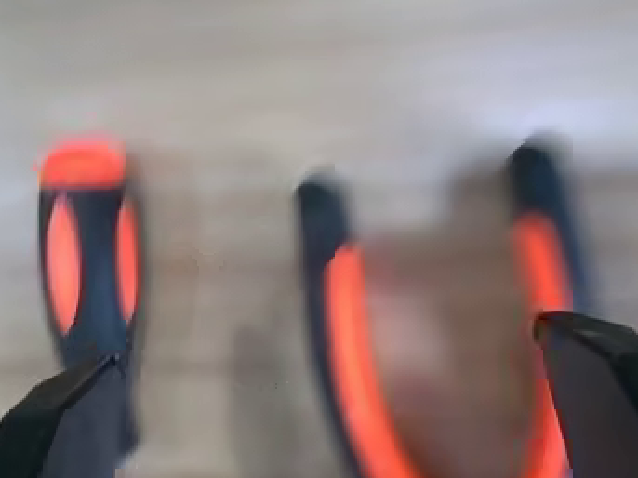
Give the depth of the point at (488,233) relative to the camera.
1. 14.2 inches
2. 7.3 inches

2

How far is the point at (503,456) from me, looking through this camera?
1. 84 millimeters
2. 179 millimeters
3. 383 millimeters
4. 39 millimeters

2

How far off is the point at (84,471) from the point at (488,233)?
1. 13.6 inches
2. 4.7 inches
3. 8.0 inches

2

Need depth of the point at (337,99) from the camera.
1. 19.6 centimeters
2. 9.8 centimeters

1

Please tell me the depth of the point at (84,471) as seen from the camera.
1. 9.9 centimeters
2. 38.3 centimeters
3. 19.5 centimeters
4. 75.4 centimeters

1

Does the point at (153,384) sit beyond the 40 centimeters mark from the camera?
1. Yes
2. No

2

